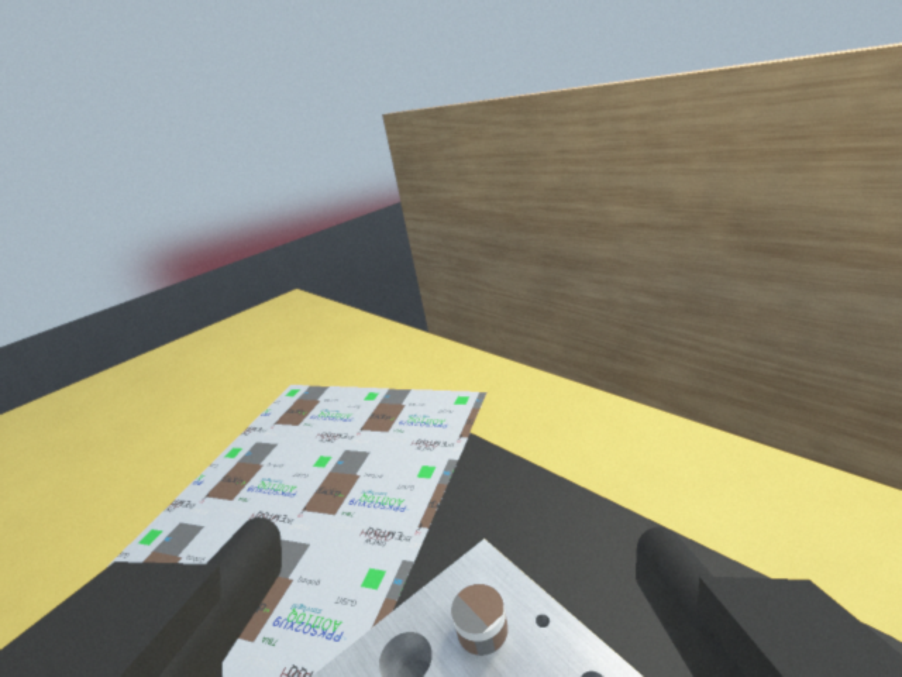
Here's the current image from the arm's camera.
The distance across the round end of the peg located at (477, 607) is 0.02 m.
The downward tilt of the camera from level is 27°.
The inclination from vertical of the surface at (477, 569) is 90°.
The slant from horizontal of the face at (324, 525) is 0°.
